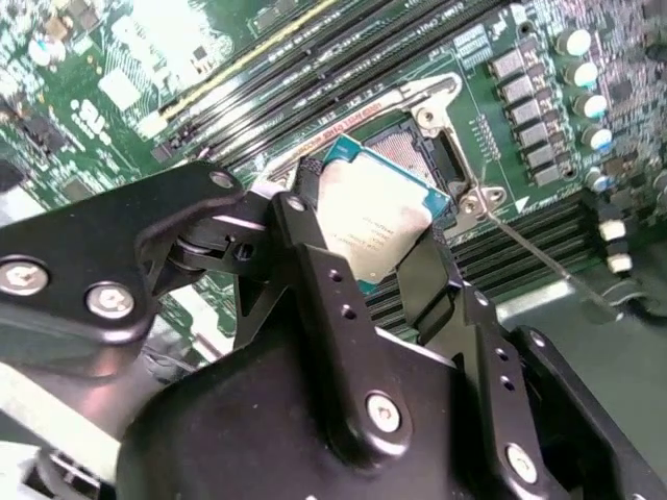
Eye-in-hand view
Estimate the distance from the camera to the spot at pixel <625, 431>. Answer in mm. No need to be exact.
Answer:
152 millimetres
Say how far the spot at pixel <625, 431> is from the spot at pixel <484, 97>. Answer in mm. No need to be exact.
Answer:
139 millimetres
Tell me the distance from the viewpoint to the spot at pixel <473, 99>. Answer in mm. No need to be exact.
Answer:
165 millimetres
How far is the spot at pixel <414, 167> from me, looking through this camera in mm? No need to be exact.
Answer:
179 millimetres
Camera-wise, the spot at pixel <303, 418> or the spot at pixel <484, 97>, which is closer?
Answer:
the spot at pixel <303, 418>
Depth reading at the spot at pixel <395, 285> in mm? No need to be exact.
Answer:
215 millimetres
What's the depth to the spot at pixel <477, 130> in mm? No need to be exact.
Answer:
172 millimetres
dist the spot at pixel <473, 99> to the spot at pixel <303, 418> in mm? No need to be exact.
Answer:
146 millimetres
